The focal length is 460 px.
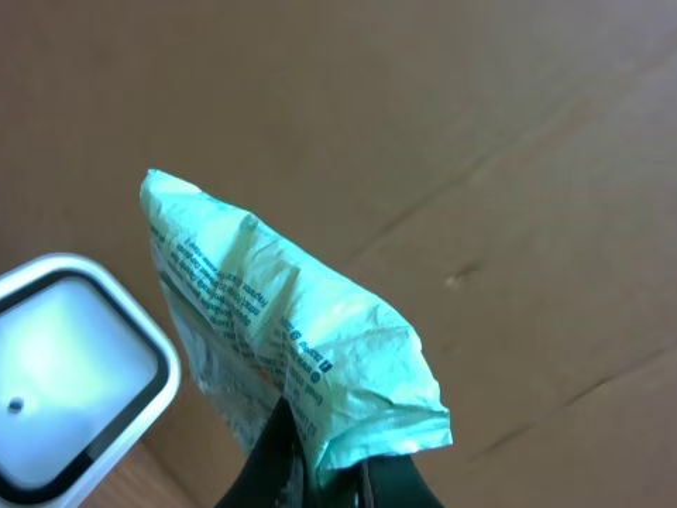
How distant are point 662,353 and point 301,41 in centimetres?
25.3

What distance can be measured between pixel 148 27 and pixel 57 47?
0.191ft

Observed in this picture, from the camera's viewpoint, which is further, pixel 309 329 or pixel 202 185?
pixel 202 185

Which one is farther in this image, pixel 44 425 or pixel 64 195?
pixel 64 195

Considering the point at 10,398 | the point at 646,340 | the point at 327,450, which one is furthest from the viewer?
the point at 646,340

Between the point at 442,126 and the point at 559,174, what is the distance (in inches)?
2.50

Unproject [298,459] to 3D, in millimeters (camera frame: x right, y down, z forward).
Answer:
(-6, 32, 72)

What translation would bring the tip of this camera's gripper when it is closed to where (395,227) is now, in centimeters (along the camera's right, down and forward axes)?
(3.0, -4.8, 15.1)

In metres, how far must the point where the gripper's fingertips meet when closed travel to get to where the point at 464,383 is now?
0.183

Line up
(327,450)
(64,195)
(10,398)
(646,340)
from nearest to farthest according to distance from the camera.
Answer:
(327,450), (10,398), (646,340), (64,195)

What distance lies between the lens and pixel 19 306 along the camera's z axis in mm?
184

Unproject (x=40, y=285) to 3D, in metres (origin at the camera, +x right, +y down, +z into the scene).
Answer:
(-0.126, 0.013, 0.194)

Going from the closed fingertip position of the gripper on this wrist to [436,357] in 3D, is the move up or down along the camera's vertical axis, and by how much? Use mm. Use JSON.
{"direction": "down", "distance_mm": 24}

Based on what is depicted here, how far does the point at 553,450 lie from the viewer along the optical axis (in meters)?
0.262

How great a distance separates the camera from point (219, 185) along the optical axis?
0.260m

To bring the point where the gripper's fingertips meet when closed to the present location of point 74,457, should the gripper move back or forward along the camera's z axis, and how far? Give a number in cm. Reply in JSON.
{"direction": "forward", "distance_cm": 7.7}

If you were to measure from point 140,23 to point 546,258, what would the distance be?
0.833 feet

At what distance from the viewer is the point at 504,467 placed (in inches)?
10.57

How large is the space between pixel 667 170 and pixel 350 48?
0.552 ft

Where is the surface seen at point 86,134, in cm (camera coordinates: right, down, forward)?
(-14.7, -7.0, 26.8)

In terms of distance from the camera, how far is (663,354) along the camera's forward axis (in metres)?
0.240

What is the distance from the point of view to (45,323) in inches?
7.41

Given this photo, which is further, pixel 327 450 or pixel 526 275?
pixel 526 275

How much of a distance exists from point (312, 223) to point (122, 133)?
0.123 metres

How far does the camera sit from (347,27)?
0.760 ft

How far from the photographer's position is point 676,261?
228mm

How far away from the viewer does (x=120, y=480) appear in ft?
0.862
